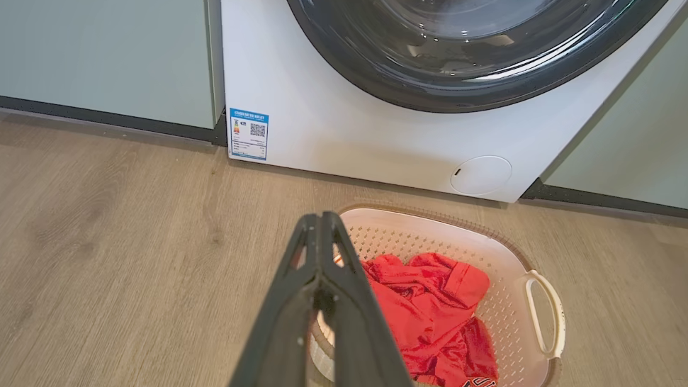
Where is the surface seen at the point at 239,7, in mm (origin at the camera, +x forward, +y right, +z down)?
(444, -139, -247)

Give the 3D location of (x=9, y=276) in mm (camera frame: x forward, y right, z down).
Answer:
(469, -482, 121)

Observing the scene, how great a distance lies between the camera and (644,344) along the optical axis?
616 millimetres

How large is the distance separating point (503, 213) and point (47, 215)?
856mm

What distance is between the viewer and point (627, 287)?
699 millimetres

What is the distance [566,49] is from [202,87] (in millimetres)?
529

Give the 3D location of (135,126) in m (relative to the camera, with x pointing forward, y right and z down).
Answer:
(0.629, -0.391, -0.126)

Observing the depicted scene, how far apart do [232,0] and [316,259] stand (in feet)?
1.523

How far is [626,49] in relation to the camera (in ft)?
1.577

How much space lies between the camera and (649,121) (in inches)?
23.40

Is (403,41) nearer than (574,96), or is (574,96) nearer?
(403,41)

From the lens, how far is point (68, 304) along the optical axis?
18.22 inches

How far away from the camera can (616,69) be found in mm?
505

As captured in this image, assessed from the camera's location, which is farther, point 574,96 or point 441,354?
point 574,96

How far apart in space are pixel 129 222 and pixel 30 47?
12.40 inches

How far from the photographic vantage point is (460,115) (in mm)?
566

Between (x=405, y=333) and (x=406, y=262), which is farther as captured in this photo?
(x=406, y=262)

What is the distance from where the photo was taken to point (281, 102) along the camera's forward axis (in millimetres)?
557

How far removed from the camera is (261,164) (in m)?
0.702

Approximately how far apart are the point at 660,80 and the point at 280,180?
0.656 metres

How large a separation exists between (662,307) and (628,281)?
2.82 inches
